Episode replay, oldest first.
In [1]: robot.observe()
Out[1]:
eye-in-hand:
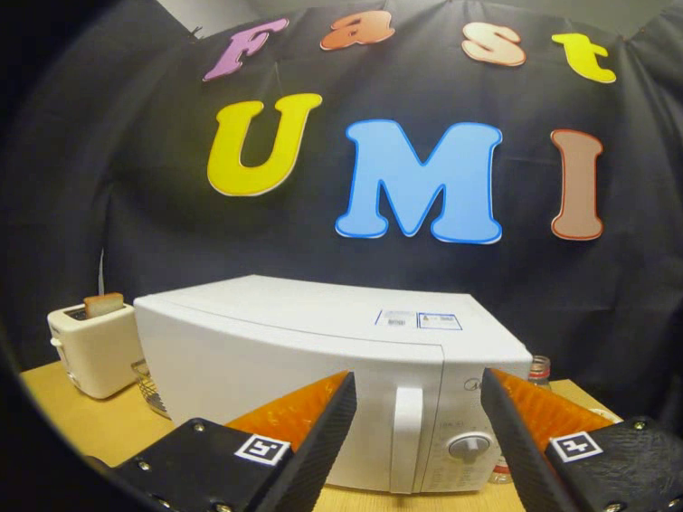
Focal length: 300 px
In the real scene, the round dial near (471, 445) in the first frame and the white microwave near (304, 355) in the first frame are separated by 6.3 inches, point to point.
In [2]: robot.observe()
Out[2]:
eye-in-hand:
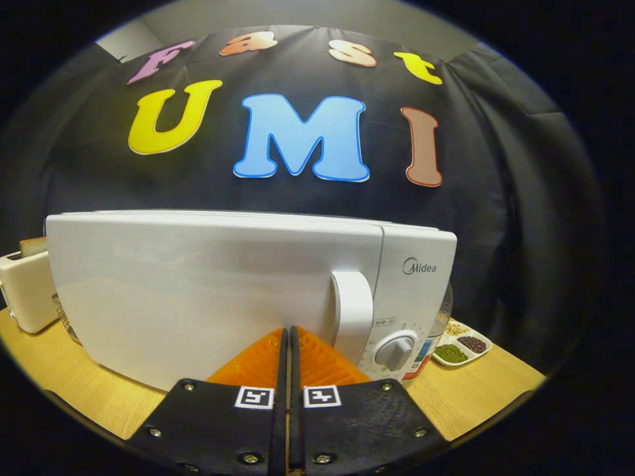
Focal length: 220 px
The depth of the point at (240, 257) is 4.7 inches.
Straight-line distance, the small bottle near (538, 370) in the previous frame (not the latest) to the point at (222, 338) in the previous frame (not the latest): 10.9 inches.
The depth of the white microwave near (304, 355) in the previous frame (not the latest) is 8.2 inches.
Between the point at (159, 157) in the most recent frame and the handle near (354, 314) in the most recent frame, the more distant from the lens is the point at (159, 157) in the most recent frame.
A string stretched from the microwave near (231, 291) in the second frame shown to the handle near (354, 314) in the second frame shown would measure 2.9 inches.
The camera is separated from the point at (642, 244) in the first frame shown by 16.1 inches.
